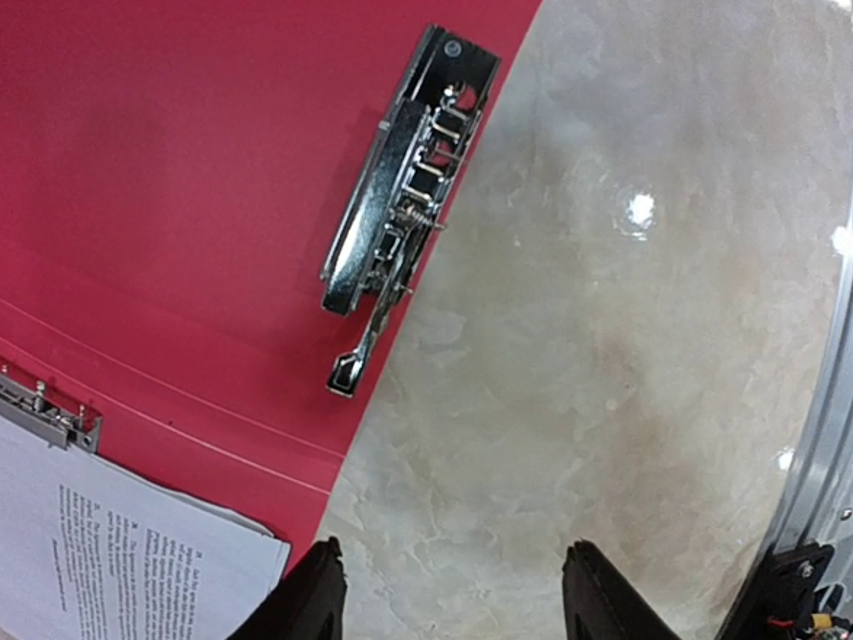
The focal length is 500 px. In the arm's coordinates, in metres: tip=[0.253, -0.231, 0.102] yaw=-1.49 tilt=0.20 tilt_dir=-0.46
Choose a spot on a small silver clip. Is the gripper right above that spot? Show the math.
Small silver clip: pixel (429, 125)
Where the gripper would land: (427, 379)
Error right in the picture ≈ 0.001 m
Error up in the picture ≈ 0.093 m
Picture right, in the arm's axes = (cos(yaw), sin(yaw)) = (cos(-1.49), sin(-1.49)) = (0.081, -0.997)
Picture up, in the arm's axes = (-sin(yaw), cos(yaw)) = (0.997, 0.081)
Move = error right × picture right + error up × picture up = 0.001 × (0.081, -0.997) + 0.093 × (0.997, 0.081) = (0.093, 0.007) m
New position = tip + move = (0.253, -0.231) + (0.093, 0.007) = (0.346, -0.224) m
Distance to move = √(0.093² + 0.007²) = 0.093 m
Lined up (within 0.02 m)? 0.093 ≥ 0.02, so no
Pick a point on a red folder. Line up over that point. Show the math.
Red folder: pixel (186, 118)
Where the gripper would land: (427, 379)
Error right in the picture ≈ -0.088 m
Error up in the picture ≈ 0.102 m
Picture right, in the arm's axes = (cos(yaw), sin(yaw)) = (cos(-1.49), sin(-1.49)) = (0.081, -0.997)
Picture up, in the arm's axes = (-sin(yaw), cos(yaw)) = (0.997, 0.081)
Move = error right × picture right + error up × picture up = -0.088 × (0.081, -0.997) + 0.102 × (0.997, 0.081) = (0.095, 0.096) m
New position = tip + move = (0.253, -0.231) + (0.095, 0.096) = (0.348, -0.135) m
Distance to move = √(0.095² + 0.096²) = 0.135 m
Lined up already (within 0.02 m)? 0.135 ≥ 0.02, so no
